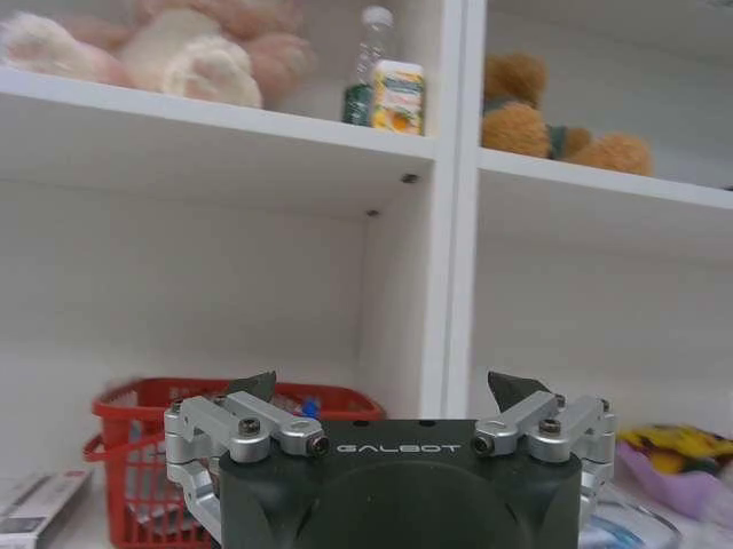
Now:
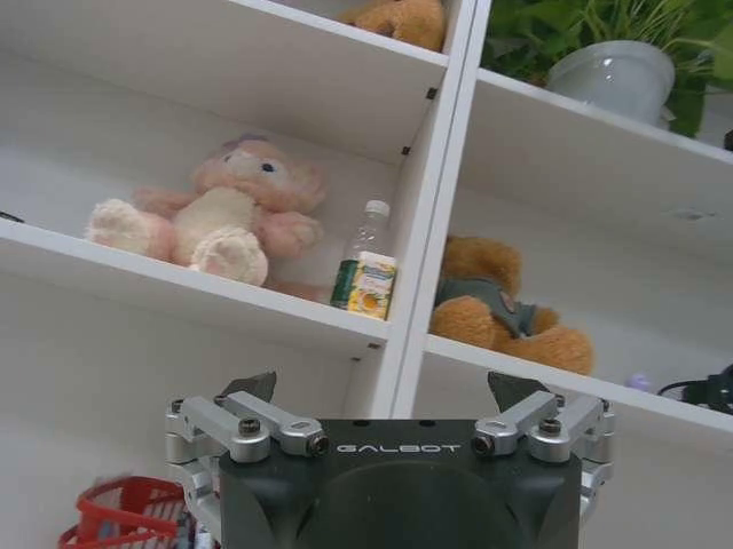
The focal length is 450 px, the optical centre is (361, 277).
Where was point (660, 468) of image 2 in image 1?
[684, 286]
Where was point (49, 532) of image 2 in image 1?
[66, 450]
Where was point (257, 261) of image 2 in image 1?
[250, 84]
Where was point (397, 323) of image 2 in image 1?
[443, 136]
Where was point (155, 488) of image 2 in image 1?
[174, 387]
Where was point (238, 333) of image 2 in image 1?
[229, 203]
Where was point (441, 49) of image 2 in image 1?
out of view
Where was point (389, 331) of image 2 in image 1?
[434, 147]
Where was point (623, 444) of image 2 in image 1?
[649, 268]
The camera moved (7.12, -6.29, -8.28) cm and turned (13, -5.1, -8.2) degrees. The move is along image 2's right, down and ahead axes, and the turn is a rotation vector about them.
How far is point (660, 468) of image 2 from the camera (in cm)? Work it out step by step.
Match in image 1: (684, 286)
Lens distortion: small
With the camera's turn undone = (684, 286) rotated by (-13, 5.1, 8.2) degrees = (753, 450)
Shift in x = 753 - 660 = 93 px
Pixels from centre = 753 - 361 = 392 px
Depth = (focal length · move right - pixels from centre · move ahead) / shift = (450 · 7.12 - 392 · (-8.28)) / 93 = (3204 - (-3245.76)) / 93 = 6449.76 / 93 = 69.4 cm
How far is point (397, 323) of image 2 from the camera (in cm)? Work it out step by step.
Match in image 1: (443, 136)
Lens distortion: small
With the camera's turn undone = (443, 136) rotated by (-13, 5.1, 8.2) degrees = (493, 256)
Shift in x = 493 - 397 = 96 px
Pixels from centre = 493 - 361 = 132 px
Depth = (focal length · move right - pixels from centre · move ahead) / shift = (450 · 7.12 - 132 · (-8.28)) / 96 = (3204 - (-1092.96)) / 96 = 4296.96 / 96 = 44.8 cm
